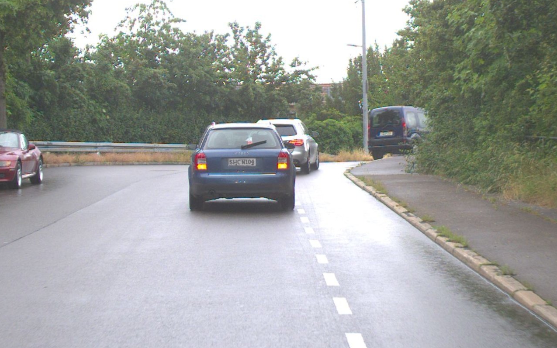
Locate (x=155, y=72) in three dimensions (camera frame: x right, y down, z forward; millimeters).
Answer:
(-4813, -3957, 58687)

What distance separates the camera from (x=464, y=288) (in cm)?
1377

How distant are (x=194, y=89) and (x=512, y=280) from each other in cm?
4798

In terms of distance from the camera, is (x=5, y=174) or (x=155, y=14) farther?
(x=155, y=14)

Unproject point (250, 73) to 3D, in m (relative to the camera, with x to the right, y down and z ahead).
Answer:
(-1.12, -4.04, 60.61)

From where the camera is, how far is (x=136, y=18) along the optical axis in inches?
2394

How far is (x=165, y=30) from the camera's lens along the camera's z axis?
5998cm

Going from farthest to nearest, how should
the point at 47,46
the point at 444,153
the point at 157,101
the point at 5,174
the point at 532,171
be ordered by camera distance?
the point at 157,101 → the point at 47,46 → the point at 444,153 → the point at 5,174 → the point at 532,171

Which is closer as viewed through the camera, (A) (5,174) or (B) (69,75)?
(A) (5,174)

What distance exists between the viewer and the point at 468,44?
96.1 feet

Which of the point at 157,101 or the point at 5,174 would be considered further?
the point at 157,101

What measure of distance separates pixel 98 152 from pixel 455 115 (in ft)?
60.0

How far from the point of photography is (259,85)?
6249 cm

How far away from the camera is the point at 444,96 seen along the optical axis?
1514 inches

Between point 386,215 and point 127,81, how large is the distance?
3423cm

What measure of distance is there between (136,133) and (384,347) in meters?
47.6

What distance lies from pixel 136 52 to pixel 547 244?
148ft

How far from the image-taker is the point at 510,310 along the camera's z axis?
40.4 ft

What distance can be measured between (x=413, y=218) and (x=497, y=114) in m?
8.96

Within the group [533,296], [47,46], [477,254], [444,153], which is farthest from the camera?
[47,46]

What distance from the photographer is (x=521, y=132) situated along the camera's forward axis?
27.0 meters

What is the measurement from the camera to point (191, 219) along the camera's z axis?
885 inches

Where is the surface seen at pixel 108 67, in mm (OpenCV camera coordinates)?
(-6697, -4171, 58697)
